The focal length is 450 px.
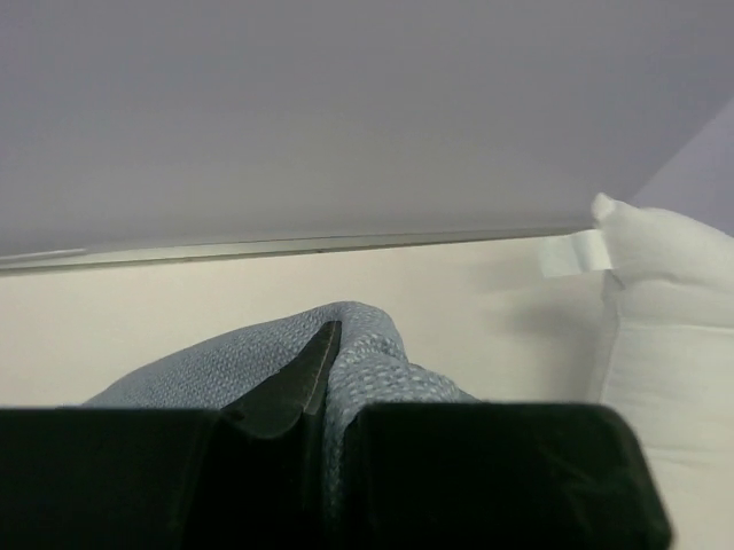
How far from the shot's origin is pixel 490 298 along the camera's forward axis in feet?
2.304

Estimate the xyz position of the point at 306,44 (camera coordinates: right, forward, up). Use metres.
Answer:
(-0.068, 0.441, 0.225)

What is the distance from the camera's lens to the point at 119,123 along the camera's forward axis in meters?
0.445

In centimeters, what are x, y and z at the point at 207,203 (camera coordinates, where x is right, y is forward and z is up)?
(-21.6, 56.8, 8.6)

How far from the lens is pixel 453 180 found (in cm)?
68.6

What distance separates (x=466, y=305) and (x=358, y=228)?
8.12 inches

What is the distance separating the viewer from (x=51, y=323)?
1.616 ft

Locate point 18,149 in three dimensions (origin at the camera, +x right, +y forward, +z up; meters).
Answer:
(-0.360, 0.434, 0.120)

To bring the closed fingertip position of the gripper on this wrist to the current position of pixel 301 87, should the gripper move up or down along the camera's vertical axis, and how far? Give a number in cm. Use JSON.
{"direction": "up", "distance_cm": 21.4}

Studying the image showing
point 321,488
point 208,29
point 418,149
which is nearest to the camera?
point 321,488

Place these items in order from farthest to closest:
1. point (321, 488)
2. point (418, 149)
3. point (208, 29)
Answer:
point (418, 149)
point (208, 29)
point (321, 488)

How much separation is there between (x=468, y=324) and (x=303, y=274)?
0.253 meters

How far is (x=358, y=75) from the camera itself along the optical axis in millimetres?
487

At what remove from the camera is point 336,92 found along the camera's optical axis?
497 mm

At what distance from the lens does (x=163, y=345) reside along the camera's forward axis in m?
0.514

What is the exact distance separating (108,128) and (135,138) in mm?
27

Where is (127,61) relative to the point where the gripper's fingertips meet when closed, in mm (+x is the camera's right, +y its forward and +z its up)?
(-222, 251, 208)

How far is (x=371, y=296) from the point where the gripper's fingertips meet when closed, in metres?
0.491

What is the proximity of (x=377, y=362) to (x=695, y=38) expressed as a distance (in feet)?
2.418

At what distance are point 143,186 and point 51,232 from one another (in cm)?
13.4

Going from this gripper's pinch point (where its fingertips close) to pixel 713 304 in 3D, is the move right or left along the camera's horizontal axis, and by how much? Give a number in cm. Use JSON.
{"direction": "right", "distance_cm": 33.1}

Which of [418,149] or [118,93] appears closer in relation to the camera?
[118,93]

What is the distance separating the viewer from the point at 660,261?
1.456 ft

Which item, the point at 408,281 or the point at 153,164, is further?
the point at 408,281

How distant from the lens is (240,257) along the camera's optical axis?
626mm

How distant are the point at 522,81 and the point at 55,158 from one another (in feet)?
1.807
